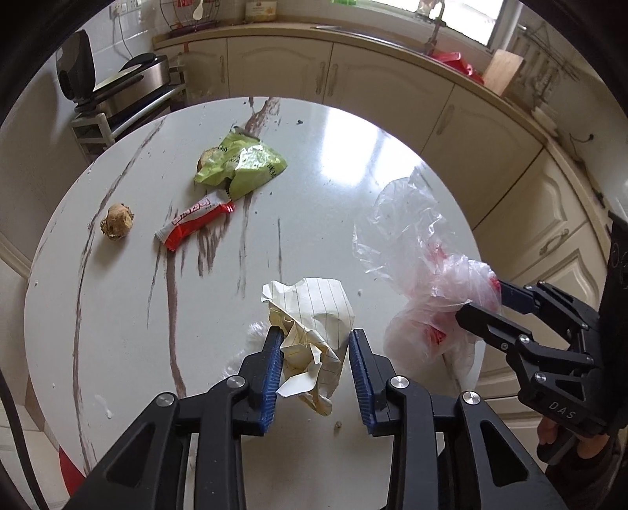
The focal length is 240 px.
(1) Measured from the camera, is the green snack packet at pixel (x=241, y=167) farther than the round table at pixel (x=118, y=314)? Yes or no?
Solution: Yes.
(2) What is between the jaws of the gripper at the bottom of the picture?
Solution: A crumpled piece of lined paper
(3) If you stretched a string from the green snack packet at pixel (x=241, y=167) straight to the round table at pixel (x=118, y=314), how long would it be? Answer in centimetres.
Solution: 18.4 centimeters.
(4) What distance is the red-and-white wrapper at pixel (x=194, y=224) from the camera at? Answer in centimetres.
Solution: 20.7 centimeters.
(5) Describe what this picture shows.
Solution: In a kitchen, black grippers are working over a stained white table scattered with crumpled paper, wrappers and a clear plastic bag.
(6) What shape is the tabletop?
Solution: Round
